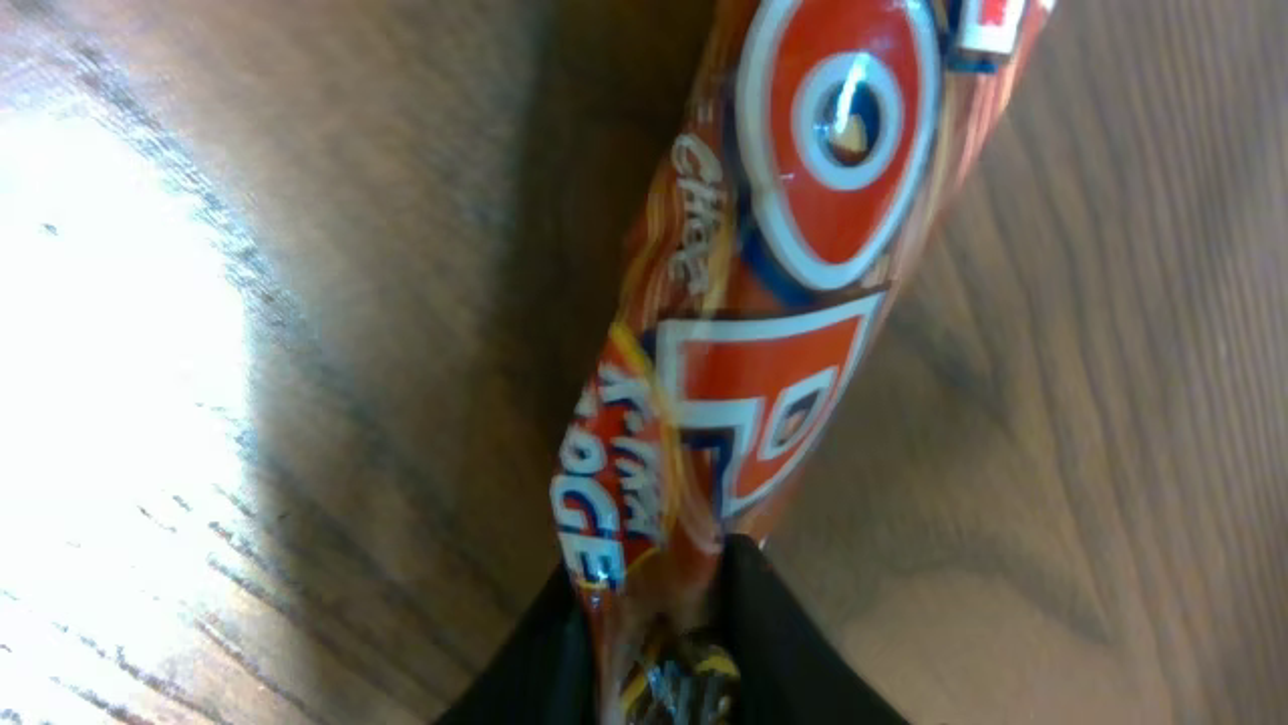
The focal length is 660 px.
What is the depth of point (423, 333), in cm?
8.1
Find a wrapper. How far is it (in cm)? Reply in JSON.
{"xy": [852, 89], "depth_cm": 6.5}
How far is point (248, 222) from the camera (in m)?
0.07
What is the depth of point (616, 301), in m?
0.09
